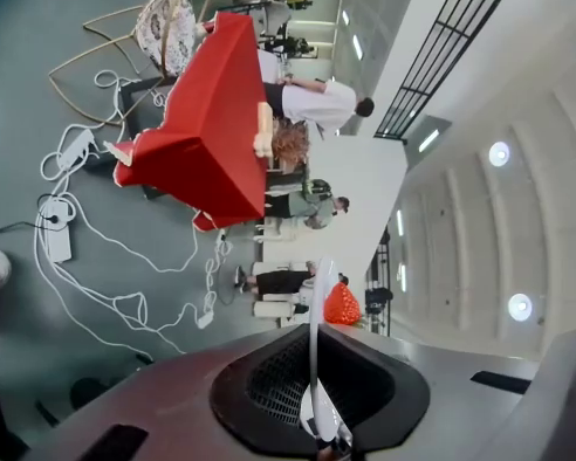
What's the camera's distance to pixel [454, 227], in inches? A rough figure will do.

roughly 173 in

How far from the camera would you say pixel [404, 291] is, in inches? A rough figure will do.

roughly 265 in

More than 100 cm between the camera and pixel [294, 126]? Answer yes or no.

no

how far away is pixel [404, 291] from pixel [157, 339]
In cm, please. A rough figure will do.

roughly 869 cm

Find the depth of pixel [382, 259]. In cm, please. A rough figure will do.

roughly 540 cm

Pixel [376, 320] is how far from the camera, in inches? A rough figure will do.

roughly 203 in

